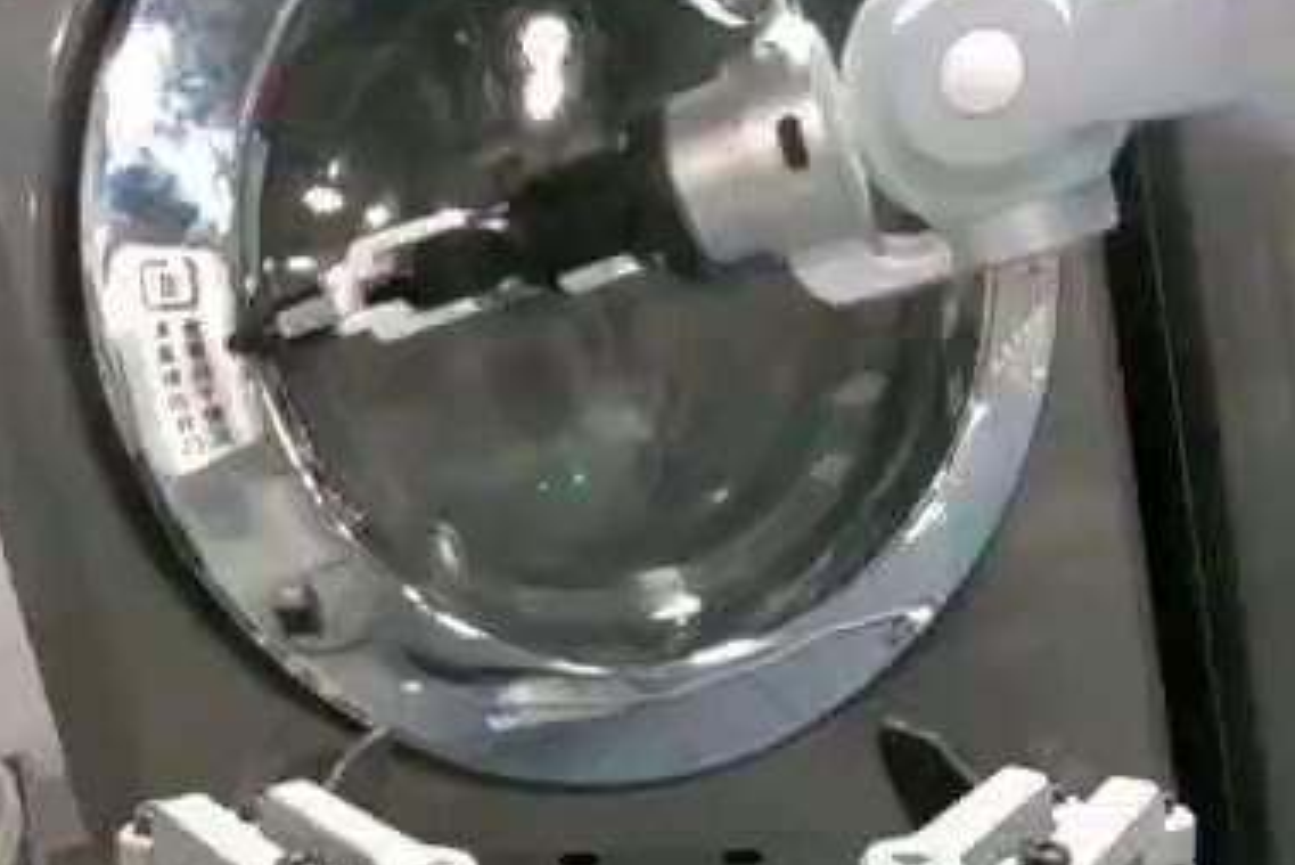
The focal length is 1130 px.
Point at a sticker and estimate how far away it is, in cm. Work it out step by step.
Position in the image: (169, 285)
Edge pixels: (155, 246), (206, 466)
Apparent size = sqrt((206 - 155)^2 + (466 - 246)^2) = 226 px
Actual size: about 10.3 cm
Distance = focal length * actual size / apparent size = 1130 * 10.3 / 226 = 51.5 cm
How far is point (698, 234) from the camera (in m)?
0.399
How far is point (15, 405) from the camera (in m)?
0.540
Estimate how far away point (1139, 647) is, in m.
0.793
